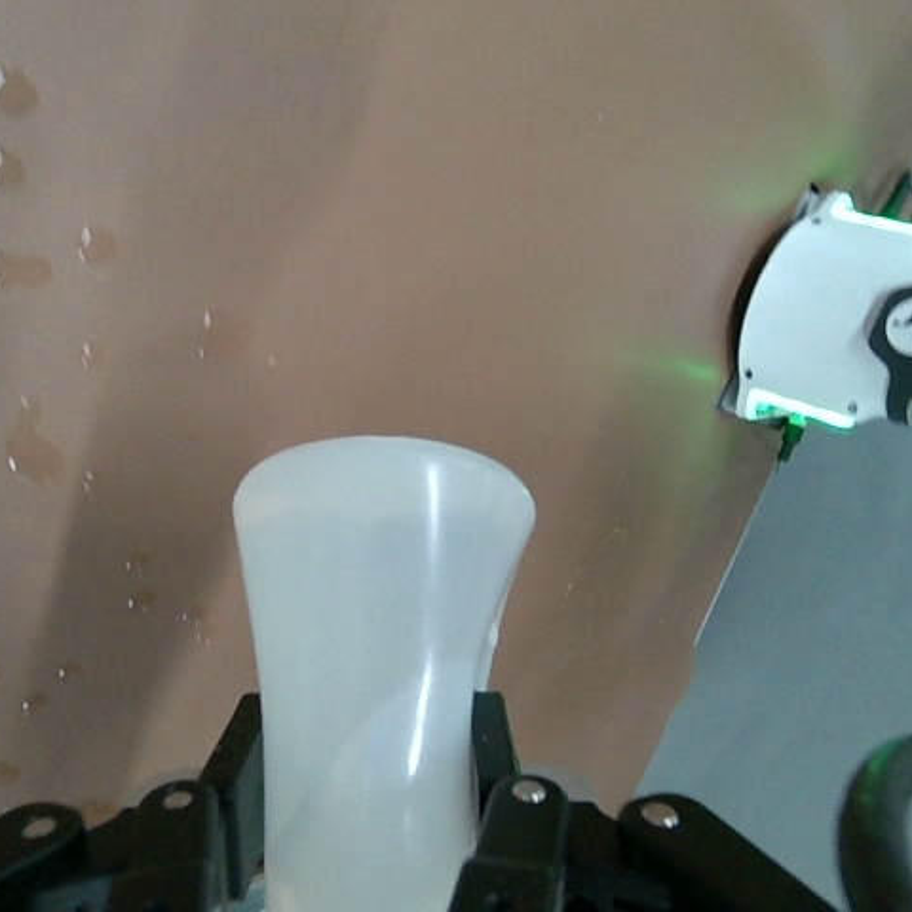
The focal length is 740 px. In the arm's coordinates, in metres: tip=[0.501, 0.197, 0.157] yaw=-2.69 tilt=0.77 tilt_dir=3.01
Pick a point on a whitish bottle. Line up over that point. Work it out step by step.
Whitish bottle: at (380, 627)
Going straight down, the gripper lands at: (115, 457)
Gap right in the picture ≈ -0.006 m, ignoring height (the point only appears right of the landing spot because of the viewpoint)
Gap up in the picture ≈ 0.041 m, ignoring height (the point only appears below the landing spot because of the viewpoint)
Picture right, in the arm's axes = (cos(yaw), sin(yaw)) = (cos(-2.69), sin(-2.69)) = (-0.900, -0.436)
Picture up, in the arm's axes = (-sin(yaw), cos(yaw)) = (0.436, -0.900)
Move = gap right × picture right + gap up × picture up = -0.006 × (-0.900, -0.436) + 0.041 × (0.436, -0.900) = (0.023, -0.034) m
New position = tip + move = (0.501, 0.197) + (0.023, -0.034) = (0.524, 0.163) m
Length of the move = √(0.023² + (-0.034)²) = 0.041 m
Lined up before moving (within 0.02 m)? 0.041 ≥ 0.02, so no
